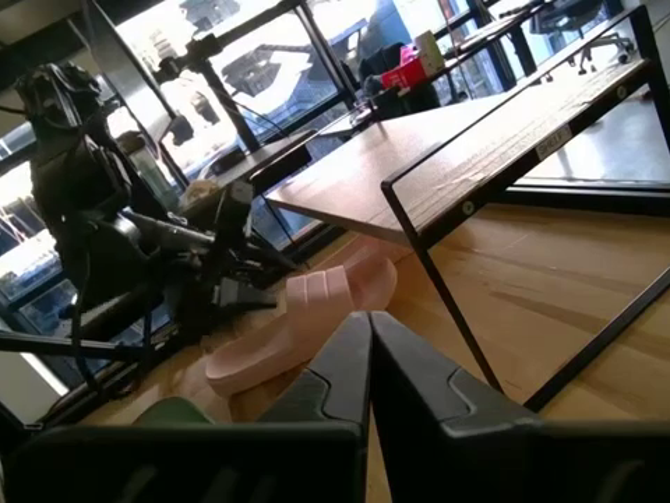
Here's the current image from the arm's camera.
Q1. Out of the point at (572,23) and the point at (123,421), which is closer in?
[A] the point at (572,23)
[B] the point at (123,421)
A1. [B]

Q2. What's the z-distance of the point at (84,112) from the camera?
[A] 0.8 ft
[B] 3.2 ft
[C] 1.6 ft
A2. [C]

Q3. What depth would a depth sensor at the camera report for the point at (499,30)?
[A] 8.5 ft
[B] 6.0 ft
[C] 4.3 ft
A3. [A]

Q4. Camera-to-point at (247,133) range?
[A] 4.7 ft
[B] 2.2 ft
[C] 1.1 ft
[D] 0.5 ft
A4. [A]

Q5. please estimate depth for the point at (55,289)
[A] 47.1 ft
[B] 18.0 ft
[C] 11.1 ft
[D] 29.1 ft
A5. [C]

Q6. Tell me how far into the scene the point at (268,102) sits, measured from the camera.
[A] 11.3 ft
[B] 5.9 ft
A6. [A]

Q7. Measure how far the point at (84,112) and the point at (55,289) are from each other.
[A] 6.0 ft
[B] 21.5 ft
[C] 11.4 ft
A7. [C]

